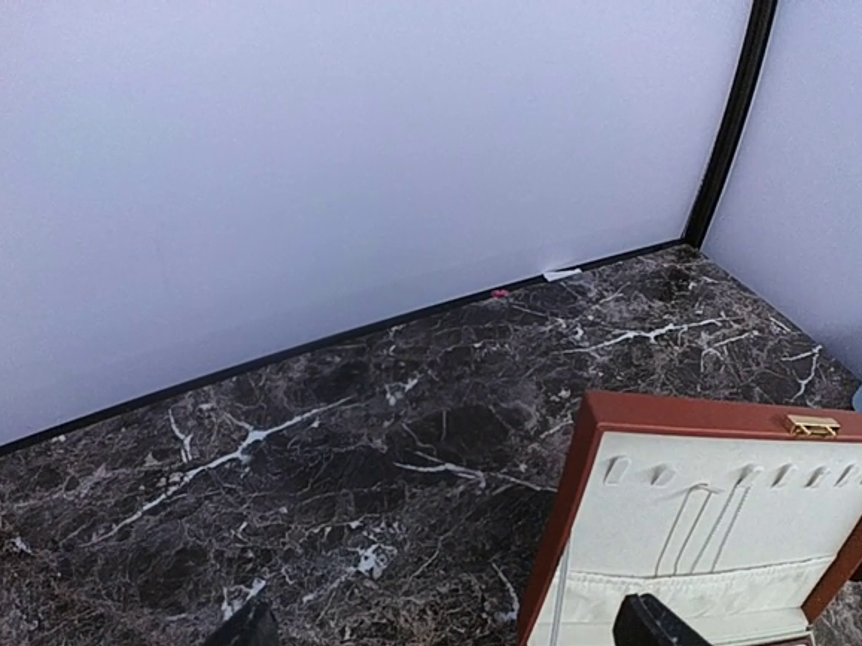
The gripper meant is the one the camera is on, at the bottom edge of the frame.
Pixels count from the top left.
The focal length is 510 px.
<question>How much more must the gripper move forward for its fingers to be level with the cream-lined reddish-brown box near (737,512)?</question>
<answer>approximately 0.124 meters</answer>
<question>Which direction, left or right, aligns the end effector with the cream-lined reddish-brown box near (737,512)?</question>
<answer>right</answer>
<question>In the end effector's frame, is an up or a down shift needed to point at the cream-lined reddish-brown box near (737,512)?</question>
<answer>down</answer>
